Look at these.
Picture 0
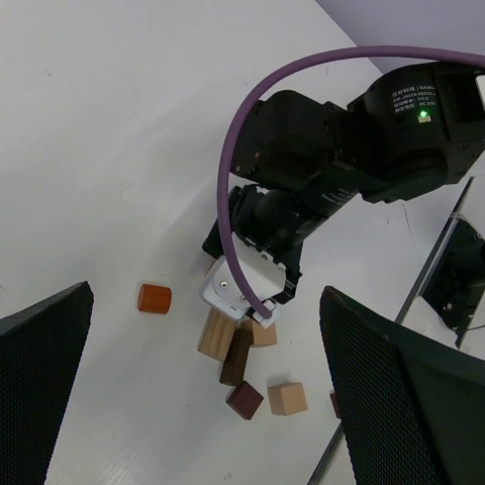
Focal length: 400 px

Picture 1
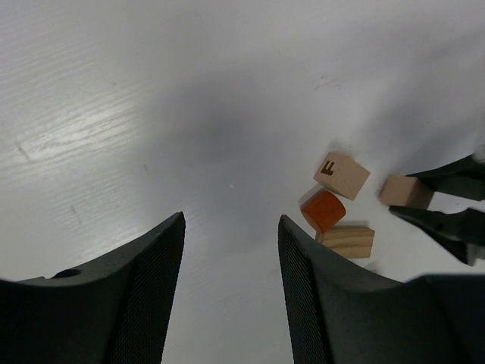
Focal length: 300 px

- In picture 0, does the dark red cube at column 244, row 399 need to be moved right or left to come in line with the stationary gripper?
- left
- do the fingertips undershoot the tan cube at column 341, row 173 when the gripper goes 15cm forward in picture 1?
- nope
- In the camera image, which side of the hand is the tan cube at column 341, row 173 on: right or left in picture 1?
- right
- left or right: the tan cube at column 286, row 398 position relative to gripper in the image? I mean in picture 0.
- right
